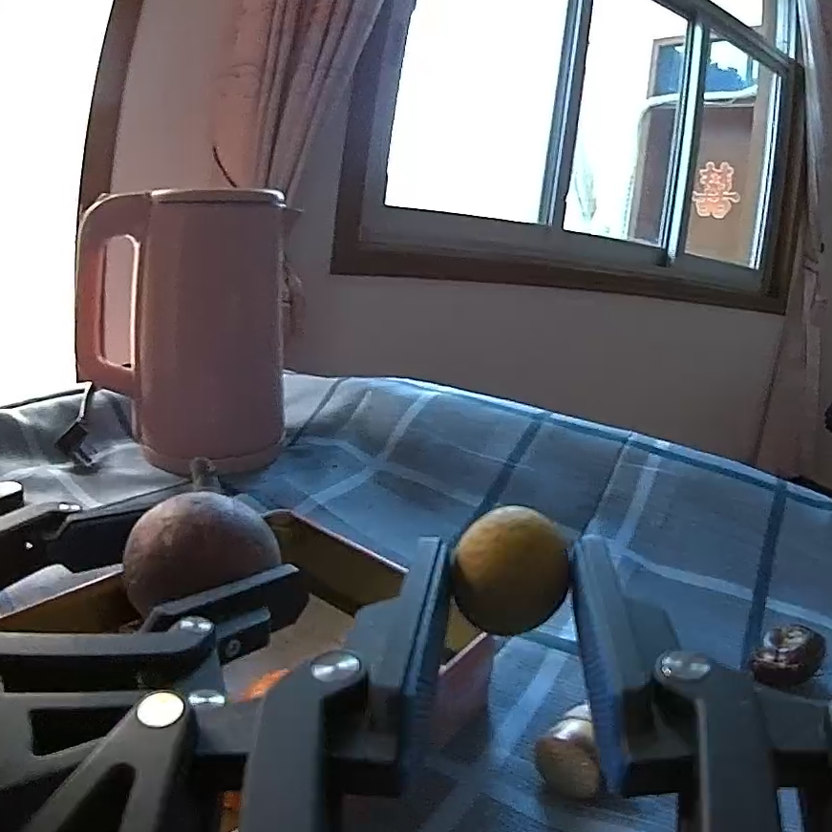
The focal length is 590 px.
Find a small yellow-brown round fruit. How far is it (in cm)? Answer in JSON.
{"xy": [509, 557], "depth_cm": 11.3}
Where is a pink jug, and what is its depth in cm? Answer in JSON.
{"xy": [201, 376], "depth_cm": 41.8}
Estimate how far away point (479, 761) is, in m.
0.217
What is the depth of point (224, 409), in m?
0.433
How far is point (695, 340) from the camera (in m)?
1.981
